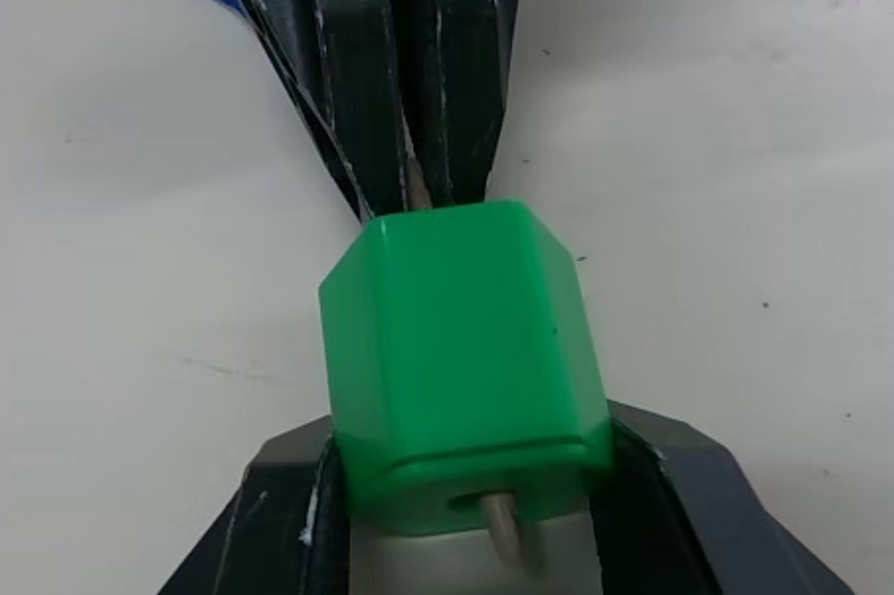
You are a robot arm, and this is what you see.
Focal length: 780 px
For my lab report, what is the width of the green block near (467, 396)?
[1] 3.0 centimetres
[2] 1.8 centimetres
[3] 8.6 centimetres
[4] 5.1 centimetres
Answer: 1
